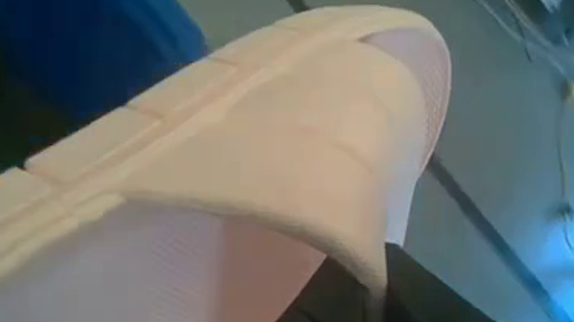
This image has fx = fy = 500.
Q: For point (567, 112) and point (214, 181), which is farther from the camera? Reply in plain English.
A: Of point (567, 112) and point (214, 181), the more remote from the camera is point (567, 112).
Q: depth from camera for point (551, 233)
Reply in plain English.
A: The distance from the camera to point (551, 233) is 218 cm.
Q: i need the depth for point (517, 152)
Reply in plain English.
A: Point (517, 152) has a depth from the camera of 226 cm.
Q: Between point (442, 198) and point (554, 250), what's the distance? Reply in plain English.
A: Measured point to point, point (442, 198) and point (554, 250) are 71 cm apart.
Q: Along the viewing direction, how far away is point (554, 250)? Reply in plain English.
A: In this image, the depth of point (554, 250) is roughly 214 cm.
